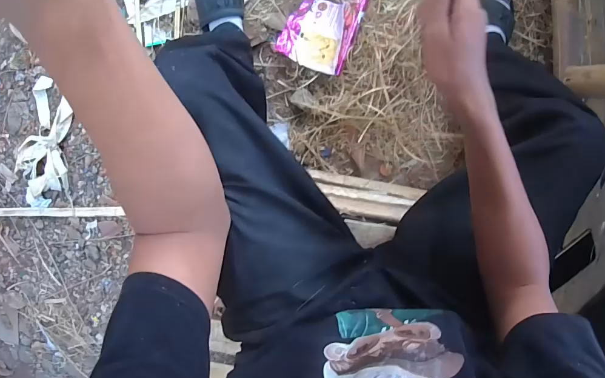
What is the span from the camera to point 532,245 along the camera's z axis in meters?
0.315

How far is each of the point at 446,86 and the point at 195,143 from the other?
221 millimetres

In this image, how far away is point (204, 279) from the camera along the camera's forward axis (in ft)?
0.927

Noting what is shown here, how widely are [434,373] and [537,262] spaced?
16.4 centimetres

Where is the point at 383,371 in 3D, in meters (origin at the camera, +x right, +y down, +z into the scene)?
(0.056, 0.129, 0.236)

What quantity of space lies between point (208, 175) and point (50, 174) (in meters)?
0.771

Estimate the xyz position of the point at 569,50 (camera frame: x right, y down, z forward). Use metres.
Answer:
(0.511, -0.257, 0.539)

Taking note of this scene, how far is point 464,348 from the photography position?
280 mm

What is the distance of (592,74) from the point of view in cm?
47.2

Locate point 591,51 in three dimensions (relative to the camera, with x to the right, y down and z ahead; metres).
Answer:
(0.567, -0.259, 0.528)

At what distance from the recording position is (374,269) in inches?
16.73

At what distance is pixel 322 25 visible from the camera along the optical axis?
758 mm

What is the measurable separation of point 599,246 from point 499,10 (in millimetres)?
579

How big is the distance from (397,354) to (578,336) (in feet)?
0.538

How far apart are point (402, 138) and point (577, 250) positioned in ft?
1.518

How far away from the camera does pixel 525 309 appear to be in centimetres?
28.5

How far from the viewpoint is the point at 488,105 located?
1.013ft

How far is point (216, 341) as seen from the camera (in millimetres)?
584

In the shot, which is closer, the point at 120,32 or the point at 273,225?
the point at 120,32
